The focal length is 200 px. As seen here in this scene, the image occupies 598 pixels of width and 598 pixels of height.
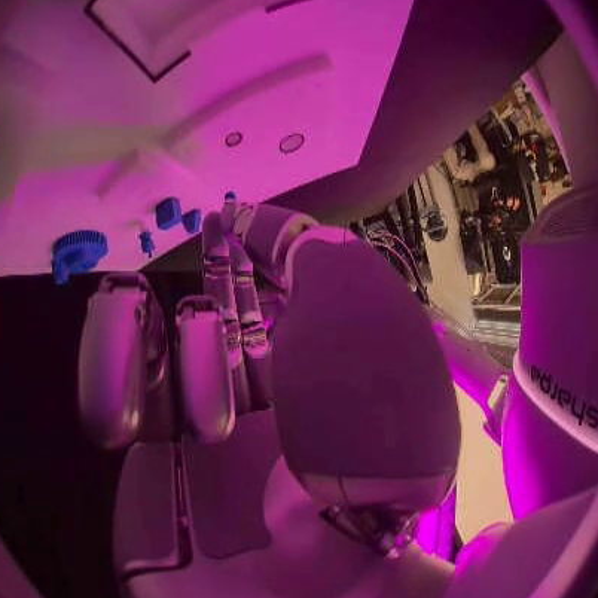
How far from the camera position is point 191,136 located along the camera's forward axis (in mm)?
99

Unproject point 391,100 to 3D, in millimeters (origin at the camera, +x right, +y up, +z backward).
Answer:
(86, 140, -135)

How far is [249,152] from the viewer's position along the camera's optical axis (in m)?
0.140

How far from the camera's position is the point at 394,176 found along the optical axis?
13.34 inches

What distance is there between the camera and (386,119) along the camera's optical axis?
16.2 centimetres

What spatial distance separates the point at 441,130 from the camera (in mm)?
198

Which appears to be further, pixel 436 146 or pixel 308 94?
pixel 436 146

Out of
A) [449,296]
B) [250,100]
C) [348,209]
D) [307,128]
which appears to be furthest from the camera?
[449,296]

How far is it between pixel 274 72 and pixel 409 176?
1.271ft

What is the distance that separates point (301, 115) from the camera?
0.122 m

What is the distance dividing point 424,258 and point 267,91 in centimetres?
70.7

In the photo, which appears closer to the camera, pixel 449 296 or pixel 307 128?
pixel 307 128

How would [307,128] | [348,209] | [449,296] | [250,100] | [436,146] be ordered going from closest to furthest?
[250,100]
[307,128]
[436,146]
[348,209]
[449,296]

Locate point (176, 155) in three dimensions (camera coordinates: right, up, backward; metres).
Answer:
(-0.084, 0.080, -0.108)

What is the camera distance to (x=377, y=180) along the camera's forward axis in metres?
0.335

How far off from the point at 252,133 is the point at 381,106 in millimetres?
119

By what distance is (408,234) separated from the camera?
0.591 meters

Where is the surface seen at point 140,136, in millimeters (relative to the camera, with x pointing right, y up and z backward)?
(-93, 78, -79)

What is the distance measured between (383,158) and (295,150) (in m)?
0.163

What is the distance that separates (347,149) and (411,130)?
90mm

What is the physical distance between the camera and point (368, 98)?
0.127 meters

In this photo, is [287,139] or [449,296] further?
[449,296]

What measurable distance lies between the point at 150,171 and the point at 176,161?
0.068 ft
